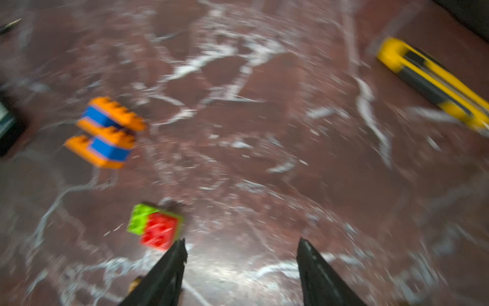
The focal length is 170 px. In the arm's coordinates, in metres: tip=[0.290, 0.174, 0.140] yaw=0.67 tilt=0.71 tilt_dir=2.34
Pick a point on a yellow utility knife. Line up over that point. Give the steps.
Yellow utility knife: at (431, 79)
Going straight down, the gripper lands at: (249, 218)
Gap right in the picture ≈ 0.219 m
Gap up in the picture ≈ 0.153 m
Picture right, in the arm's axes = (cos(yaw), sin(yaw)) = (cos(0.67), sin(0.67)) = (0.784, 0.621)
Picture up, in the arm's axes = (-sin(yaw), cos(yaw)) = (-0.621, 0.784)
Move = gap right · picture right + gap up · picture up = 0.219 · (0.784, 0.621) + 0.153 · (-0.621, 0.784) = (0.077, 0.256) m
Goal = tip + move = (0.290, 0.174) + (0.077, 0.256) = (0.367, 0.430) m
Distance to move = √(0.077² + 0.256²) = 0.267 m
Lined up before the move (within 0.02 m)? 0.267 ≥ 0.02, so no
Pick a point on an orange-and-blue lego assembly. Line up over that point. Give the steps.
Orange-and-blue lego assembly: at (106, 132)
Going straight down, the gripper lands at: (249, 218)
Gap right in the picture ≈ -0.189 m
Gap up in the picture ≈ 0.099 m
Picture right, in the arm's axes = (cos(yaw), sin(yaw)) = (cos(0.67), sin(0.67)) = (0.784, 0.621)
Picture up, in the arm's axes = (-sin(yaw), cos(yaw)) = (-0.621, 0.784)
Move = gap right · picture right + gap up · picture up = -0.189 · (0.784, 0.621) + 0.099 · (-0.621, 0.784) = (-0.210, -0.040) m
Goal = tip + move = (0.290, 0.174) + (-0.210, -0.040) = (0.080, 0.134) m
Distance to move = √((-0.210)² + (-0.040)²) = 0.214 m
Lined up before the move (within 0.02 m)? 0.214 ≥ 0.02, so no
